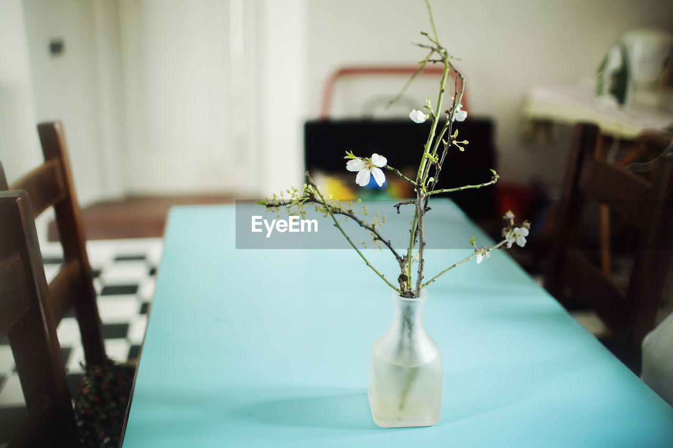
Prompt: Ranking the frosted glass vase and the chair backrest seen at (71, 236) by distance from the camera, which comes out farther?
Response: The chair backrest

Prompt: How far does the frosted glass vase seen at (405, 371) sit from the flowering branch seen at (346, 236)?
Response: Around 0.176 m

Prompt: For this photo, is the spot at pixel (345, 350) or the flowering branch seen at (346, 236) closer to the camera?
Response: The flowering branch seen at (346, 236)

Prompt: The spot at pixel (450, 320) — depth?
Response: Around 1.261 m

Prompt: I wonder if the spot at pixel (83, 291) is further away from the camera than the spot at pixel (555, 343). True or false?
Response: True

